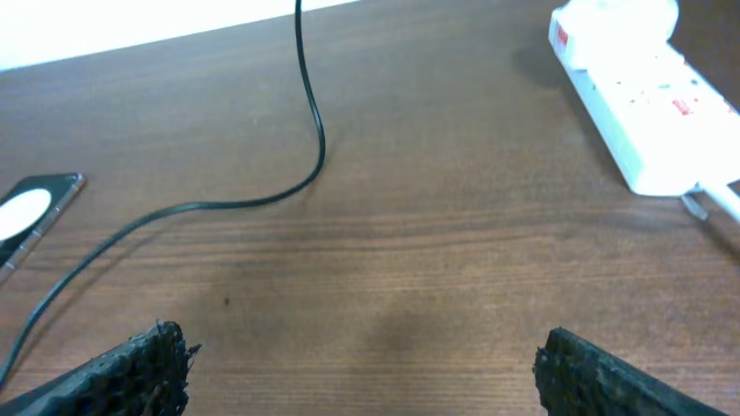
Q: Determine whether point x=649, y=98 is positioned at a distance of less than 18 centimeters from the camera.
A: No.
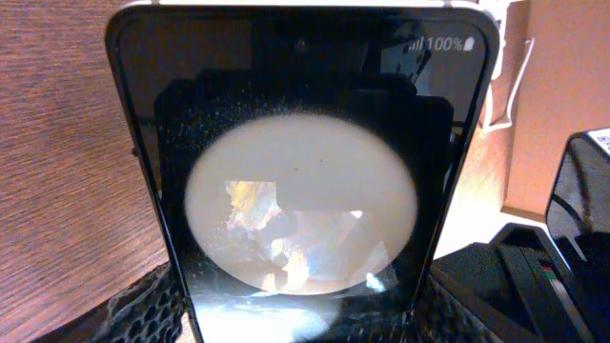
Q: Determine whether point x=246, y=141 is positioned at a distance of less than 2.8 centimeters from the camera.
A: No.
